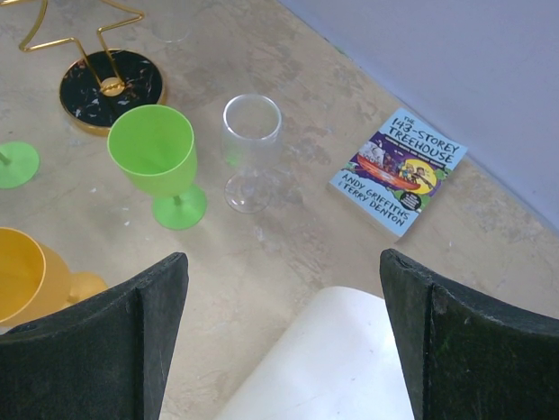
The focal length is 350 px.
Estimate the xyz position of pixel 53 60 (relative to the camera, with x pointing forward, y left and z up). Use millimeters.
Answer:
(578, 369, 243)

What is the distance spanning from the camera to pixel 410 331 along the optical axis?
113 millimetres

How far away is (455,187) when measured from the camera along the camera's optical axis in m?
0.560

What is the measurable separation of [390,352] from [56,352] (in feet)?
0.688

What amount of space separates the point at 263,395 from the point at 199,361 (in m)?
0.209

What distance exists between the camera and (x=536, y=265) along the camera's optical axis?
52.2cm

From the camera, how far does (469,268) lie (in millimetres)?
510

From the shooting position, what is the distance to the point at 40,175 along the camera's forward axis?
501 millimetres

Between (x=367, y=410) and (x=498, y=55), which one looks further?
(x=498, y=55)

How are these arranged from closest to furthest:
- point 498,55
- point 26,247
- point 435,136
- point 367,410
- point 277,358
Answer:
point 367,410 < point 277,358 < point 26,247 < point 498,55 < point 435,136

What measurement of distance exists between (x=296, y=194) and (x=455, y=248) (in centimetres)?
24.9

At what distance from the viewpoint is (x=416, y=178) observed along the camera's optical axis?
53.3 centimetres

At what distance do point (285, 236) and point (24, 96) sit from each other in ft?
1.500

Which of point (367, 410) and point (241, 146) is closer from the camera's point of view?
point (367, 410)

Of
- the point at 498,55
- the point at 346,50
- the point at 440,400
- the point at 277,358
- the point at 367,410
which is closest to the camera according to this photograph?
the point at 440,400

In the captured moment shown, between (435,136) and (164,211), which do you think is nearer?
(164,211)

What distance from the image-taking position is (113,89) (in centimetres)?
54.3

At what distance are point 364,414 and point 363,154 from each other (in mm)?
404

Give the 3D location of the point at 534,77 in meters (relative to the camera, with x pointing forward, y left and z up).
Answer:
(0.460, -0.336, 0.174)

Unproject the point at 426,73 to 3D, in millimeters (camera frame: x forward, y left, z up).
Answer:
(569, -237, 220)

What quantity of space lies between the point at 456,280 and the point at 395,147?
0.220 meters

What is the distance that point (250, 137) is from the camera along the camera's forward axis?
383 millimetres

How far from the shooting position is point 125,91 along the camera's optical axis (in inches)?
21.42
